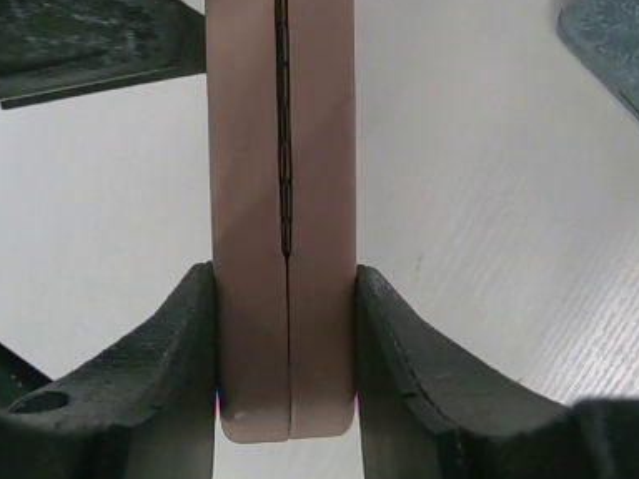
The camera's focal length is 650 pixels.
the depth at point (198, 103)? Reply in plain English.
Estimated at 34.3 cm.
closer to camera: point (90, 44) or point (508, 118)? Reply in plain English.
Point (90, 44) is closer.
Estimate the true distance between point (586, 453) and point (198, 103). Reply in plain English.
My estimate is 32.5 cm.
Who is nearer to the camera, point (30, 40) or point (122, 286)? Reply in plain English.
Point (30, 40) sits closer.
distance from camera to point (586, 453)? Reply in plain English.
4.1 cm.
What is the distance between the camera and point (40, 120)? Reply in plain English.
About 37.0 cm from the camera.
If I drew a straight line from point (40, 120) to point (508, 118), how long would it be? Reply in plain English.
About 25.9 cm.
